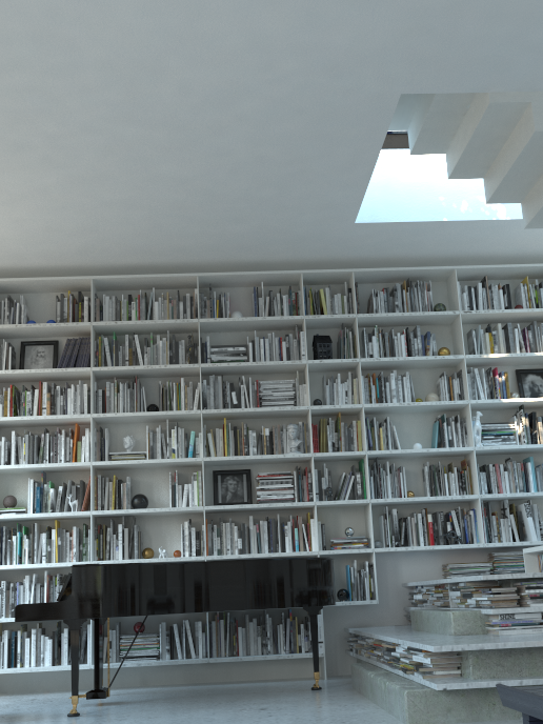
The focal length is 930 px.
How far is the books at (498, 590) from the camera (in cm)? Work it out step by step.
Opposite edges: (480, 590), (517, 590)
Physical size ≈ 20.4 cm
Apparent size = 517 - 480 = 37 px
Depth = focal length × physical size / apparent size = 930 × 20.4 / 37 = 512.8 cm
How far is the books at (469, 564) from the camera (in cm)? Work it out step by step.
Opposite edges: (441, 565), (491, 564)
Physical size ≈ 38.4 cm
Apparent size = √((491 - 441)² + (565 - 564)²) = 50 px
Depth = focal length × physical size / apparent size = 930 × 38.4 / 50 = 714.2 cm
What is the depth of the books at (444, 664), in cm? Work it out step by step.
Opposite edges: (423, 664), (461, 666)
Physical size ≈ 18.2 cm
Apparent size = √((461 - 423)² + (666 - 664)²) = 38 px
Depth = focal length × physical size / apparent size = 930 × 18.2 / 38 = 445.4 cm
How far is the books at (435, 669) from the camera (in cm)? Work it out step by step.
Opposite edges: (416, 671), (460, 669)
Physical size ≈ 21.4 cm
Apparent size = √((460 - 416)² + (671 - 669)²) = 44 px
Depth = focal length × physical size / apparent size = 930 × 21.4 / 44 = 452.3 cm
